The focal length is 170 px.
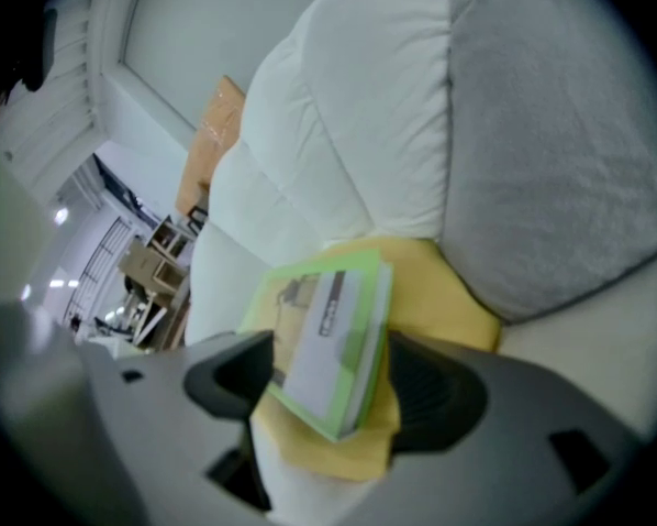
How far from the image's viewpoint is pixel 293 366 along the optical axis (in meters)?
0.143

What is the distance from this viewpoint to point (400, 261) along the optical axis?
0.215 meters

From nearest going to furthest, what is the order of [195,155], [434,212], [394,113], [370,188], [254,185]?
[394,113]
[434,212]
[370,188]
[254,185]
[195,155]

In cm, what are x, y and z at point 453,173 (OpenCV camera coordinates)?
(11.5, -8.1, 11.8)

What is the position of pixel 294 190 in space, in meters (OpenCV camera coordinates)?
(-0.061, -0.130, 0.278)

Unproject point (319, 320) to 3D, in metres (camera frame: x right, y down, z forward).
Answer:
(-0.009, 0.056, 0.156)

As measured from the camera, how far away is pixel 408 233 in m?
0.217

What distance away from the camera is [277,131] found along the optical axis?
213 mm

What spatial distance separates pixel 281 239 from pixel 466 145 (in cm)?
33.3

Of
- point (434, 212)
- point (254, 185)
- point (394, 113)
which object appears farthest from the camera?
point (254, 185)

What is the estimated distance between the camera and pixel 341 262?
180mm

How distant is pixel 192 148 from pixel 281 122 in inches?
58.72

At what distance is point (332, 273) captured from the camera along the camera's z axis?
0.180m

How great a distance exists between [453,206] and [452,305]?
0.339 feet

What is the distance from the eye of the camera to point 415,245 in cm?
21.1

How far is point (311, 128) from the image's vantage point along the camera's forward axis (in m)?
0.188

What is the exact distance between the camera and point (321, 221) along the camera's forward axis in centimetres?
30.3

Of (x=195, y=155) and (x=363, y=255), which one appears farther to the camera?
(x=195, y=155)

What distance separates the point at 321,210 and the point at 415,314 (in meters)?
0.219

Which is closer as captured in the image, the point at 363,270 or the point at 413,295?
the point at 363,270

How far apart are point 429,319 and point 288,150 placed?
0.304 meters

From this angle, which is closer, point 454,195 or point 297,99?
point 454,195

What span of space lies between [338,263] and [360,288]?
4.7 centimetres
